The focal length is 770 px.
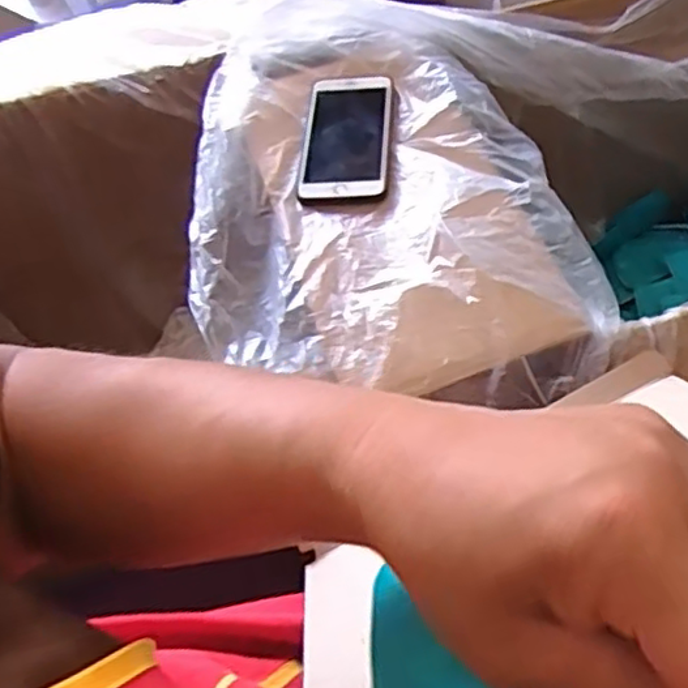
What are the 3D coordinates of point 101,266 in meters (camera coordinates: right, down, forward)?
(-0.304, -0.108, 1.022)

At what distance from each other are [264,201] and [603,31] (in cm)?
43.5

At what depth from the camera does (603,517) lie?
166mm

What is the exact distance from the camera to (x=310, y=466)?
0.236m

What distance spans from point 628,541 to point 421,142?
574 millimetres

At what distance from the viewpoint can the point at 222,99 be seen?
0.700 m

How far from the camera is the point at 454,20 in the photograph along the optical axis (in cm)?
75.4

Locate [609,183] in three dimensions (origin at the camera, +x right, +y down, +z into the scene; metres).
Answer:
(0.380, -0.233, 1.031)

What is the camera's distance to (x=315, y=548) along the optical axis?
1.624 ft

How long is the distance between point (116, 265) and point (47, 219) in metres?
0.101

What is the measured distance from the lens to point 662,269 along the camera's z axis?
107.2cm

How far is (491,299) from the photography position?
1.810ft

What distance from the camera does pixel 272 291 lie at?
2.042 ft

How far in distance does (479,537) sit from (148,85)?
2.420ft

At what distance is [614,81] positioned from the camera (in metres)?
0.800

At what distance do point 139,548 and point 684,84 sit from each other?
0.753 metres

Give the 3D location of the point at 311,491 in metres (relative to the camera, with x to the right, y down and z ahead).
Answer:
(-0.008, 0.043, 0.238)
